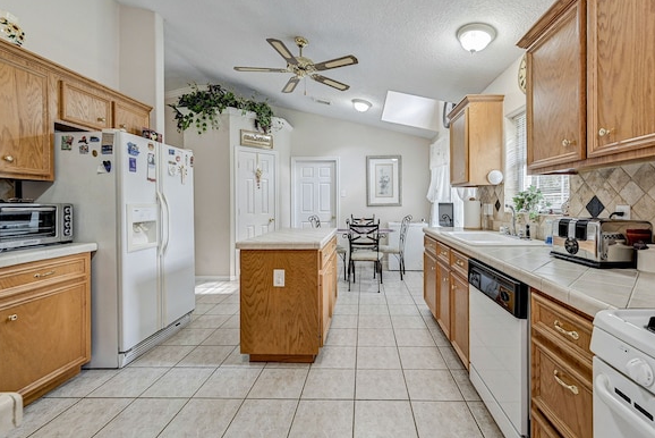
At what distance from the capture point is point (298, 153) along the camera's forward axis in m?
6.25

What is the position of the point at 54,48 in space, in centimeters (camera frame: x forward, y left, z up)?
(279, 228, 143)

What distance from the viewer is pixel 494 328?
1.59m

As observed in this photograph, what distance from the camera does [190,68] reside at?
492 cm

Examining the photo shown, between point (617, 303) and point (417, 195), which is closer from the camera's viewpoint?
point (617, 303)

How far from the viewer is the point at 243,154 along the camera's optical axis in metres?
5.05

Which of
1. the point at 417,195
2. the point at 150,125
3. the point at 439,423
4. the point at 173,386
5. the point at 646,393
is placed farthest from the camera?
the point at 417,195

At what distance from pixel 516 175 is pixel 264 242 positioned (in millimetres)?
2296

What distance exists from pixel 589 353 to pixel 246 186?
4718mm

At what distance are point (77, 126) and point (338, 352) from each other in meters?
2.63

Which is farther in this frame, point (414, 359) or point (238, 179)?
point (238, 179)

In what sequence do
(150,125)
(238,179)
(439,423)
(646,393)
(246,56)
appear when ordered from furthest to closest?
(238,179), (246,56), (150,125), (439,423), (646,393)

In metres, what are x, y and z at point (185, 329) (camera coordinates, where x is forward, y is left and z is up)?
(3.16, 1.33, -1.04)

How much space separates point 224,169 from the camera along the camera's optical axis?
4.93 m

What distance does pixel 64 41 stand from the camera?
2871mm

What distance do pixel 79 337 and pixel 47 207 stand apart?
0.89 meters

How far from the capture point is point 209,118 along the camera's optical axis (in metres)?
4.76

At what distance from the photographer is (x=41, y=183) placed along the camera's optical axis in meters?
2.41

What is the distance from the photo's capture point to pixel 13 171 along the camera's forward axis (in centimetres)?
209

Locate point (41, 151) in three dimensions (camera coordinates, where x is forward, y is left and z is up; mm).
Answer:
(2267, 1921, 457)

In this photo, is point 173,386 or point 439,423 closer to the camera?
point 439,423

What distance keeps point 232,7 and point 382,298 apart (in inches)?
135

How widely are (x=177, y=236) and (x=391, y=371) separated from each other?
2179mm
